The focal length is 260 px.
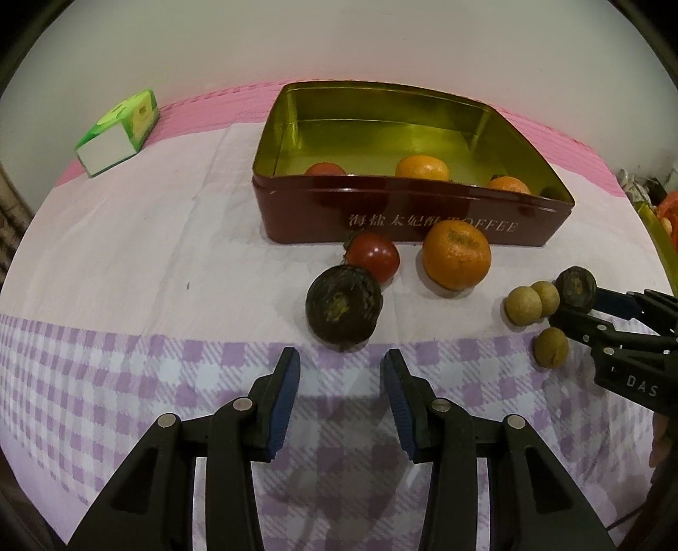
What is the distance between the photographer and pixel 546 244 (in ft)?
0.571

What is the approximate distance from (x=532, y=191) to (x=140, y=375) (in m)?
0.340

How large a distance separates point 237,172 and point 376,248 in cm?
14.7

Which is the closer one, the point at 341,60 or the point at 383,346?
the point at 383,346

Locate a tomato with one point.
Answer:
(375,256)

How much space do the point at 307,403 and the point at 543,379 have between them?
0.477 ft

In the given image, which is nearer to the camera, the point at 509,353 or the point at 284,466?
the point at 284,466

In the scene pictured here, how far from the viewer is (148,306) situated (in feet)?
0.439

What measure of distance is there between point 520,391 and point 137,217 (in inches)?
12.37

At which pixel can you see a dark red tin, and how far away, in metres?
(401, 229), 0.154 metres

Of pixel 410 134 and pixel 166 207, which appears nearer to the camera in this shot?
pixel 166 207

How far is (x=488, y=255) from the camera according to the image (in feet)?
0.423

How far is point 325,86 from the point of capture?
8.15 inches

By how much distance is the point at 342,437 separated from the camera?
10.7cm

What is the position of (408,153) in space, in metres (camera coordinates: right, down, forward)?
(0.066, -0.123, 0.217)

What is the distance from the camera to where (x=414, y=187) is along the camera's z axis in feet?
0.409

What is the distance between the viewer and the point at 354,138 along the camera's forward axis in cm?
22.5

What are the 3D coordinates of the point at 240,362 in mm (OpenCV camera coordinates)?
(-51, 40, 122)

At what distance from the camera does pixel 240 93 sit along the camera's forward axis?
299mm

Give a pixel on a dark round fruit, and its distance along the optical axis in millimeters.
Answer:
(344, 307), 116 millimeters
